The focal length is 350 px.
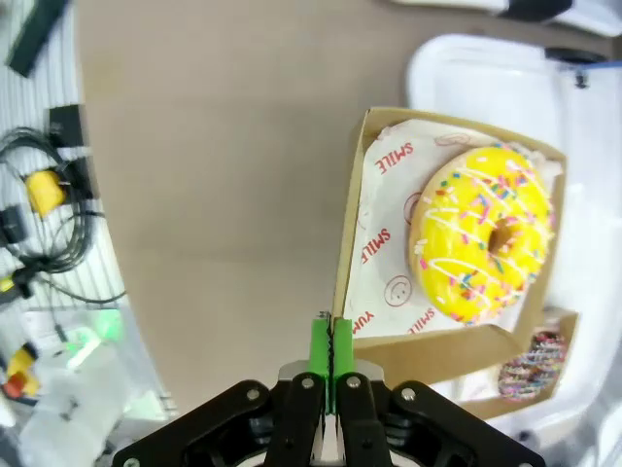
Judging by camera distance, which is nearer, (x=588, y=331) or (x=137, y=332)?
(x=588, y=331)

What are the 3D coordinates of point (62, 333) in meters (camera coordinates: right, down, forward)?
(-0.409, 0.148, 0.453)

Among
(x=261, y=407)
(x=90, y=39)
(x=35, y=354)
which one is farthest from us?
(x=35, y=354)

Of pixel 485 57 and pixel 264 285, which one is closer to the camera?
pixel 485 57

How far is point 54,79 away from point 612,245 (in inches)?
29.69

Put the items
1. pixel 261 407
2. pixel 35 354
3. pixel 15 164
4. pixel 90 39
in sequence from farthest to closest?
pixel 35 354
pixel 15 164
pixel 90 39
pixel 261 407

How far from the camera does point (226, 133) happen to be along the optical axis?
268mm

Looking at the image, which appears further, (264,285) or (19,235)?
(19,235)

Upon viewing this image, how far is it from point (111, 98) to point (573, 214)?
1.492 feet

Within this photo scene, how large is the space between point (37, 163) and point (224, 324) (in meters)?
0.381

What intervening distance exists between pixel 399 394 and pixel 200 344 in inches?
11.07

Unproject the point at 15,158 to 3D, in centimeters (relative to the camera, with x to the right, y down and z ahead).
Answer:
(-46.2, -12.8, 38.8)

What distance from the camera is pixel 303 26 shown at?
241 millimetres

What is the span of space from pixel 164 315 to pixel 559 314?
407 millimetres

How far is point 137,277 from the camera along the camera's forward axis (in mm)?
306

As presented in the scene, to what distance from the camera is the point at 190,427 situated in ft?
0.269

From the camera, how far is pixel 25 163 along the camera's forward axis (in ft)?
1.289

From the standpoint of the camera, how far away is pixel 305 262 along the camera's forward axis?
306 mm

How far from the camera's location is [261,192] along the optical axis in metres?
0.285

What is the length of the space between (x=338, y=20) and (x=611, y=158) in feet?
1.035

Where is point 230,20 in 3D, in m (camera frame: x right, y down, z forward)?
(-0.068, -0.175, 0.237)

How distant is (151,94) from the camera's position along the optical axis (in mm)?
253

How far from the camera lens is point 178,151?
0.271m
